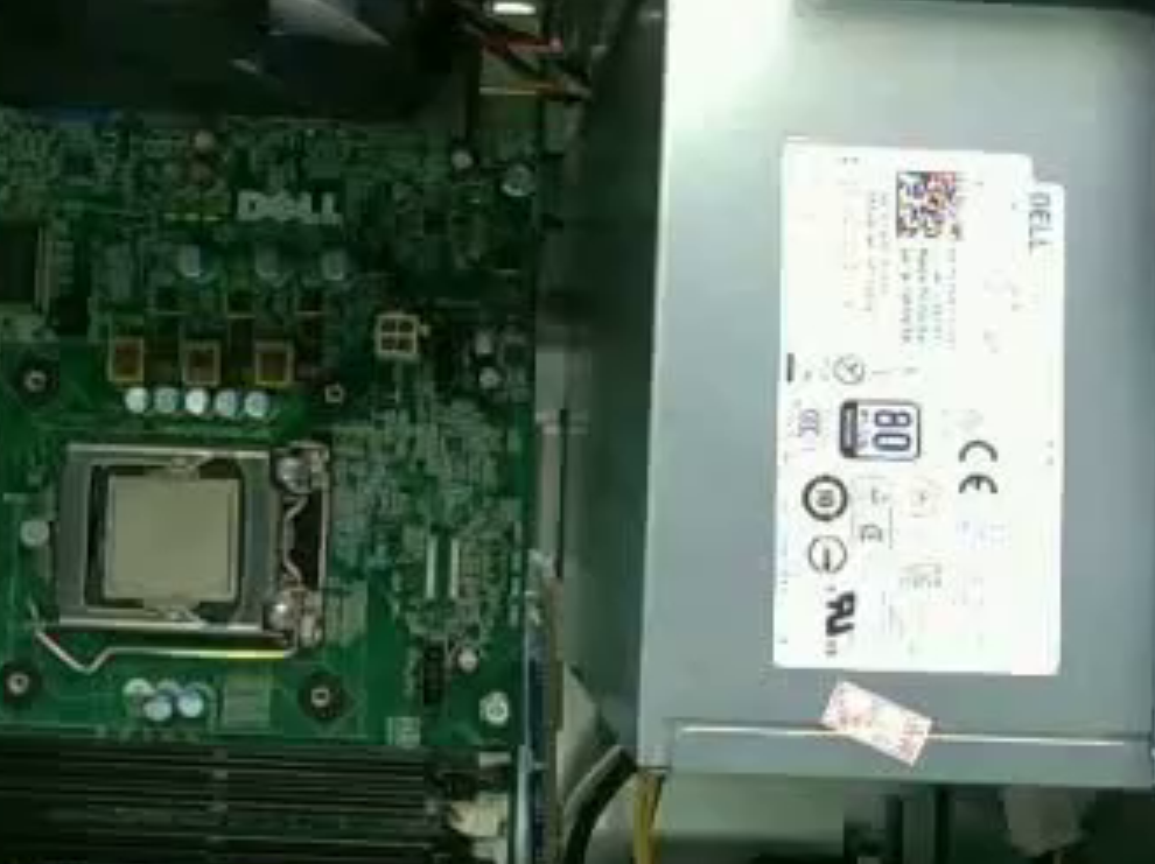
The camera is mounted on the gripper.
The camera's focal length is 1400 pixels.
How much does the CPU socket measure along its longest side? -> approx. 0.065 meters
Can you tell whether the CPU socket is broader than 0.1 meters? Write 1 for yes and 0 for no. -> 0
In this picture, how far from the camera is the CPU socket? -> approx. 0.339 meters
